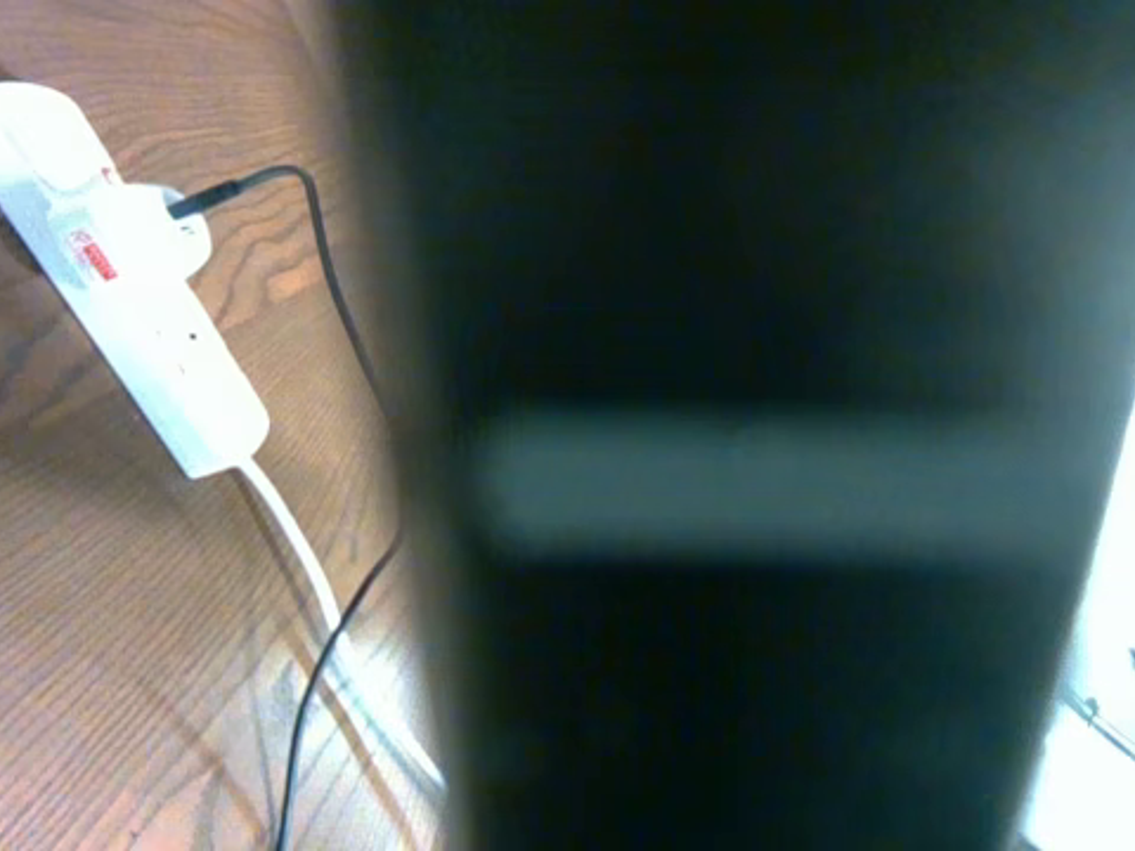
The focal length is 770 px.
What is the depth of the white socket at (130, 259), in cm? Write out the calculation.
True size ≈ 7.4 cm
Endpoints: (67, 304), (195, 215)
Size in the image = √((195 - 67)² + (304 - 215)²) = 156 px
Depth = focal length · true size / size in the image = 770 · 7.4 / 156 = 36.5 cm
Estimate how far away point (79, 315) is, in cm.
38.2
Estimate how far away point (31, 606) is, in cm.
31.8
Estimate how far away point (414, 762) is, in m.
0.544
